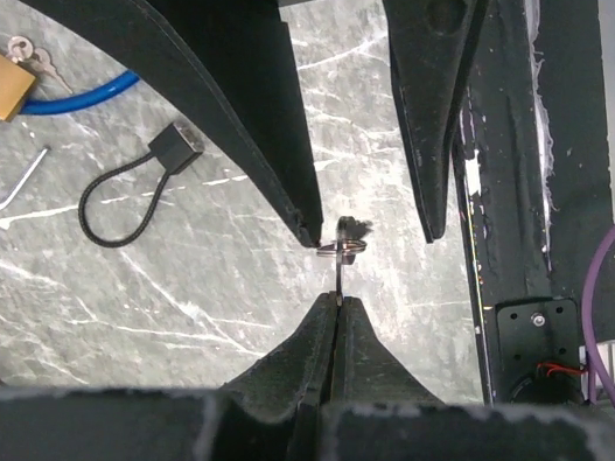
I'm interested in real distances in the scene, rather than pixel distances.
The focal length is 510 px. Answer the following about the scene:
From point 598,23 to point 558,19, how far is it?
31mm

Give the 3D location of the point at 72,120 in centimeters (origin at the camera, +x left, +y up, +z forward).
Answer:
(20.3, 9.6, 46.8)

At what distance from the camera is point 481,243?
1.405ft

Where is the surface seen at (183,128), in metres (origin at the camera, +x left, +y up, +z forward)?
(0.104, 0.086, 0.447)

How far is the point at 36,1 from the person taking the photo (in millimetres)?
100

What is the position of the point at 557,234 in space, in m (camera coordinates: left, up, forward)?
(-0.215, -0.003, 0.412)

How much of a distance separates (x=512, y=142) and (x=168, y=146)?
0.288m

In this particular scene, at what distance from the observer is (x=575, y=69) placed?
1.254 feet

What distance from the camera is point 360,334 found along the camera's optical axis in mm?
108

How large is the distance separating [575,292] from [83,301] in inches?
18.09

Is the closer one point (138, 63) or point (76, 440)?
point (76, 440)

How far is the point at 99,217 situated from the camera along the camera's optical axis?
0.485 metres

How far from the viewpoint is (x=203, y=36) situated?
115mm

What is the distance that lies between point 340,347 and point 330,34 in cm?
36.2

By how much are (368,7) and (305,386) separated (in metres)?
0.385

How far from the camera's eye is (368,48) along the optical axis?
0.411 m

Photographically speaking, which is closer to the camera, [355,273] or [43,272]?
[355,273]

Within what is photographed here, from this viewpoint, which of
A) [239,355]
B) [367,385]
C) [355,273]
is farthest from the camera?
[239,355]

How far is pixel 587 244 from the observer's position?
410 millimetres

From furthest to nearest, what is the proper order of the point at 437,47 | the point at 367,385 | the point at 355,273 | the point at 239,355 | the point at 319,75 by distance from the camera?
the point at 239,355 → the point at 355,273 → the point at 319,75 → the point at 437,47 → the point at 367,385

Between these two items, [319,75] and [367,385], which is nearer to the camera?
[367,385]

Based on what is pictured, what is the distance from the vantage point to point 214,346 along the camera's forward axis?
49.5 centimetres

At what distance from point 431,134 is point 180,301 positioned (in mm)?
408
